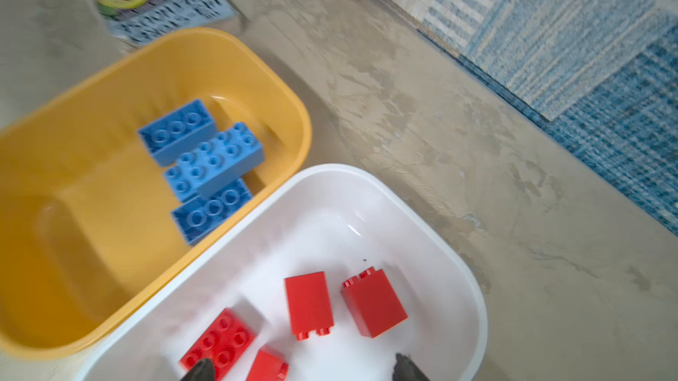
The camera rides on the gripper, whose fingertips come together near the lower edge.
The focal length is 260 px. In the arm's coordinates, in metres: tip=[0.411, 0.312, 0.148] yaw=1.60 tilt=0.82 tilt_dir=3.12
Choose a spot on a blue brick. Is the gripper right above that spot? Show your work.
Blue brick: at (231, 154)
Going straight down, the gripper lands at: (292, 349)
Error right in the picture ≈ -0.051 m
Error up in the picture ≈ 0.137 m
Picture right, in the arm's axes = (cos(yaw), sin(yaw)) = (cos(1.60), sin(1.60)) = (-0.029, 1.000)
Picture up, in the arm's axes = (-sin(yaw), cos(yaw)) = (-1.000, -0.029)
Move = error right × picture right + error up × picture up = -0.051 × (-0.029, 1.000) + 0.137 × (-1.000, -0.029) = (-0.136, -0.055) m
Goal = tip + move = (0.411, 0.312) + (-0.136, -0.055) = (0.275, 0.257) m
Length of the move = √((-0.136)² + (-0.055)²) = 0.147 m
Lined up (within 0.02 m)? 0.147 ≥ 0.02, so no
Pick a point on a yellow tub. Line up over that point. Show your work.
Yellow tub: at (61, 239)
Going straight down, the gripper lands at: (292, 349)
Error right in the picture ≈ -0.203 m
Error up in the picture ≈ 0.084 m
Picture right, in the arm's axes = (cos(yaw), sin(yaw)) = (cos(1.60), sin(1.60)) = (-0.029, 1.000)
Picture up, in the arm's axes = (-sin(yaw), cos(yaw)) = (-1.000, -0.029)
Move = error right × picture right + error up × picture up = -0.203 × (-0.029, 1.000) + 0.084 × (-1.000, -0.029) = (-0.078, -0.205) m
Goal = tip + move = (0.411, 0.312) + (-0.078, -0.205) = (0.333, 0.107) m
Length of the move = √((-0.078)² + (-0.205)²) = 0.219 m
Lined up already (within 0.02 m)? 0.219 ≥ 0.02, so no
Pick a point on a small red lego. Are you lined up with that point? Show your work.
Small red lego: at (368, 294)
Going straight down, the gripper lands at: (292, 349)
Error right in the picture ≈ 0.056 m
Error up in the picture ≈ 0.037 m
Picture right, in the arm's axes = (cos(yaw), sin(yaw)) = (cos(1.60), sin(1.60)) = (-0.029, 1.000)
Picture up, in the arm's axes = (-sin(yaw), cos(yaw)) = (-1.000, -0.029)
Move = error right × picture right + error up × picture up = 0.056 × (-0.029, 1.000) + 0.037 × (-1.000, -0.029) = (-0.039, 0.055) m
Goal = tip + move = (0.411, 0.312) + (-0.039, 0.055) = (0.372, 0.367) m
Length of the move = √((-0.039)² + 0.055²) = 0.067 m
Lined up (within 0.02 m)? 0.067 ≥ 0.02, so no
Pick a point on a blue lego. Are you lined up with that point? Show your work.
Blue lego: at (172, 136)
Going straight down, the gripper lands at: (292, 349)
Error right in the picture ≈ -0.114 m
Error up in the picture ≈ 0.173 m
Picture right, in the arm's axes = (cos(yaw), sin(yaw)) = (cos(1.60), sin(1.60)) = (-0.029, 1.000)
Picture up, in the arm's axes = (-sin(yaw), cos(yaw)) = (-1.000, -0.029)
Move = error right × picture right + error up × picture up = -0.114 × (-0.029, 1.000) + 0.173 × (-1.000, -0.029) = (-0.170, -0.119) m
Goal = tip + move = (0.411, 0.312) + (-0.170, -0.119) = (0.241, 0.193) m
Length of the move = √((-0.170)² + (-0.119)²) = 0.208 m
Lined up (within 0.02 m)? 0.208 ≥ 0.02, so no
